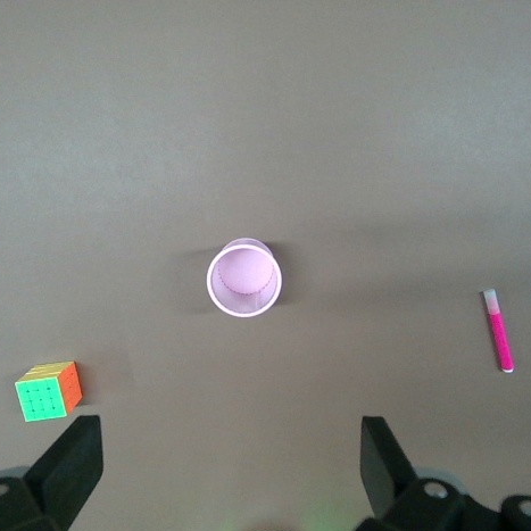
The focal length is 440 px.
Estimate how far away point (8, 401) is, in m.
0.667
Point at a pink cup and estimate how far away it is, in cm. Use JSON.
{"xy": [245, 273], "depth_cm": 62.3}
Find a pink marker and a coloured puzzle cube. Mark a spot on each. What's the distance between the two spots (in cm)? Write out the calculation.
Pink marker: pixel (491, 301), depth ≈ 63.8 cm
Coloured puzzle cube: pixel (49, 391), depth ≈ 60.6 cm
Difference in the image plane ≈ 64.1 cm
Depth difference = 63.8 - 60.6 = 3.2 cm
Total distance = sqrt(difference in the image plane^2 + depth difference^2) = sqrt(64.1^2 + 3.2^2) = 64.2 cm
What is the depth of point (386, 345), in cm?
65.4
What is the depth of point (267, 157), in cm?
59.8
